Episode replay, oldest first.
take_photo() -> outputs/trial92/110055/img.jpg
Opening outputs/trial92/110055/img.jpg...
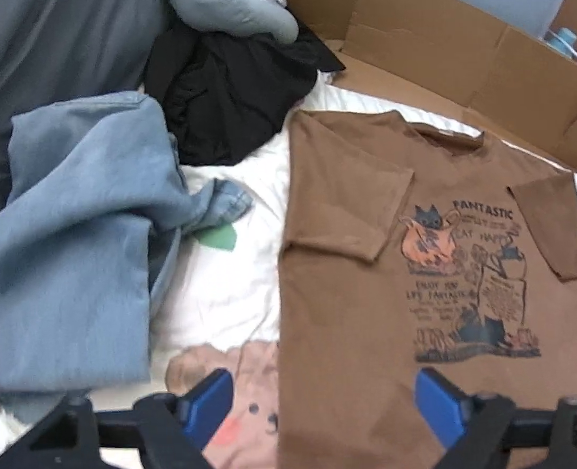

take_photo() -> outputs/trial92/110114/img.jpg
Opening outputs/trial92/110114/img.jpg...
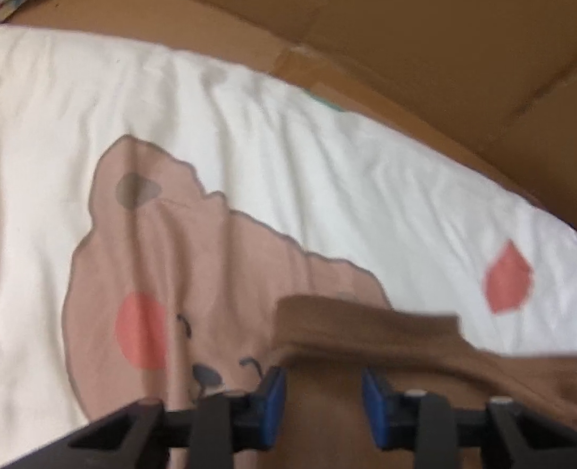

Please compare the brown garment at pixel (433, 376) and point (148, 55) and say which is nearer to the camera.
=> That's the brown garment at pixel (433, 376).
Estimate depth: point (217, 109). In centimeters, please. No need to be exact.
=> I'd say 26 cm.
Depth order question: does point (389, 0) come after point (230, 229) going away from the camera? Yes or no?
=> yes
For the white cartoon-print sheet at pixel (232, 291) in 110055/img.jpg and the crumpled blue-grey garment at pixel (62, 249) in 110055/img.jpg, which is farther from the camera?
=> The white cartoon-print sheet is the farther one.
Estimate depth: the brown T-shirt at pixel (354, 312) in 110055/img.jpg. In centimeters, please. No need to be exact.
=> 47 cm or so.
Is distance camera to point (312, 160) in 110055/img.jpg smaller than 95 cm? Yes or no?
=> yes
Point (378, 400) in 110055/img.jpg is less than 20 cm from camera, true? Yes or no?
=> no
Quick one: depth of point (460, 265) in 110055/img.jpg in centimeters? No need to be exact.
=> Estimated at 50 cm.
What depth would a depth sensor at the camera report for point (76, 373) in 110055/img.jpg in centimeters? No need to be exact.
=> The depth is 34 cm.
